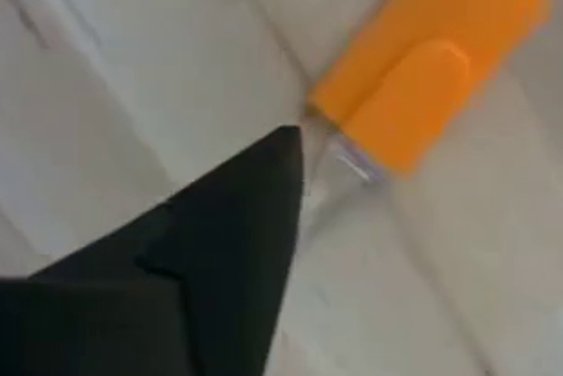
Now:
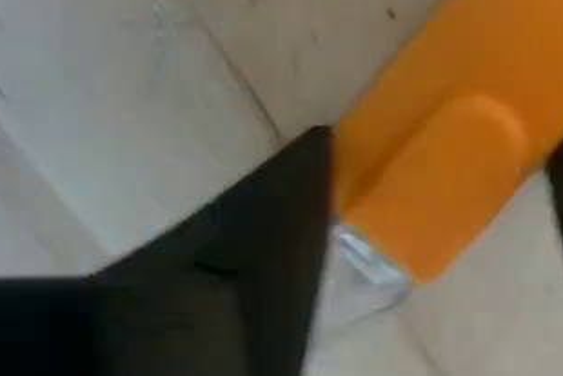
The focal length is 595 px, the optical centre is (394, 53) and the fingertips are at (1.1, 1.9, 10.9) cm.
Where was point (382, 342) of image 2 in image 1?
[374, 218]
